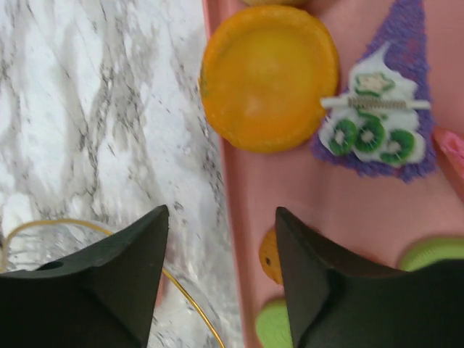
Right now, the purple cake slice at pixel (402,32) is 10.8 cm from the gripper tips.
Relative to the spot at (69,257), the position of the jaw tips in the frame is higher.
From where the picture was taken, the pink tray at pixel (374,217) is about 14.7 cm away.
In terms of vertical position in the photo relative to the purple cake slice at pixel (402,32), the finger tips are further down.
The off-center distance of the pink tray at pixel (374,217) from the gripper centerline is 8.0 cm to the right.
